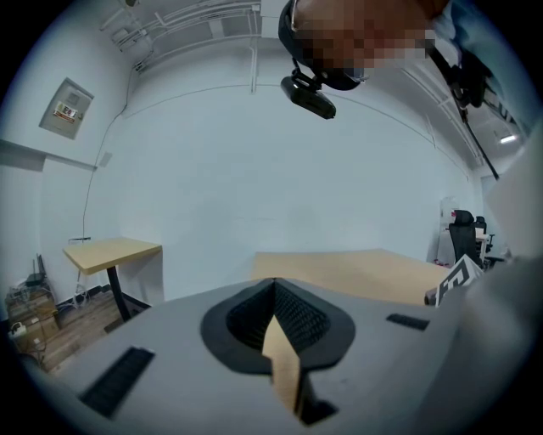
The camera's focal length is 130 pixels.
Query: Please compute the straight-line distance between the spot at (343, 254) and the table near (356, 271). (in inches) Leave out the unit.
Result: 9.9
Query: How far is the table near (356, 271) from me, looking through this camera? (in inches) Leave out the unit.
Result: 19.6
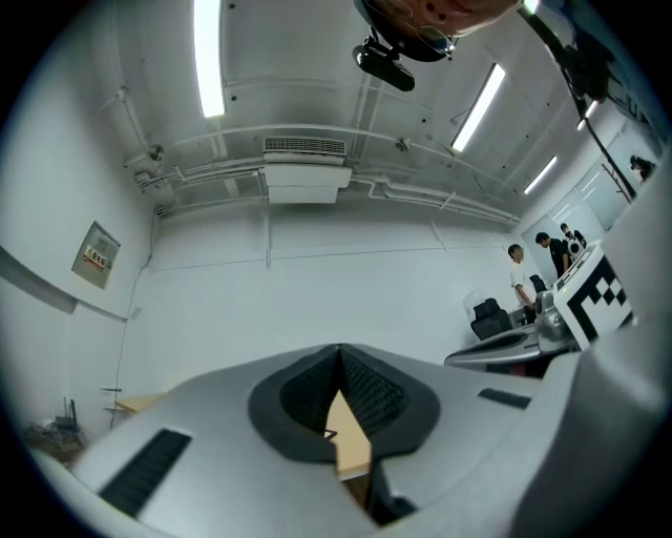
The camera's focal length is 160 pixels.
Query: Please compute the straight-line distance between the spot at (401, 149) and the spot at (441, 333). (in inches) Leave out the unit.
Result: 77.2
Query: How far is the spot at (264, 327) from me, looking through this camera? (in inches) Leave out the unit.
Result: 48.1
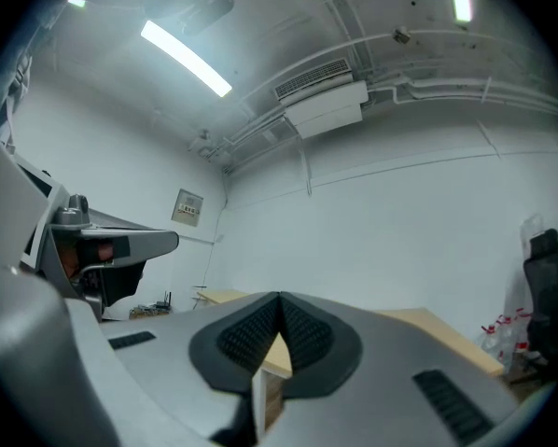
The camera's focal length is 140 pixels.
Query: Please compute the straight-line distance between the spot at (342, 161) and the spot at (358, 285). (in inches) Leave out the unit.
Result: 50.7
Query: How far is the spot at (256, 174) from me, looking through this camera? (in inches) Leave out the unit.
Result: 85.2
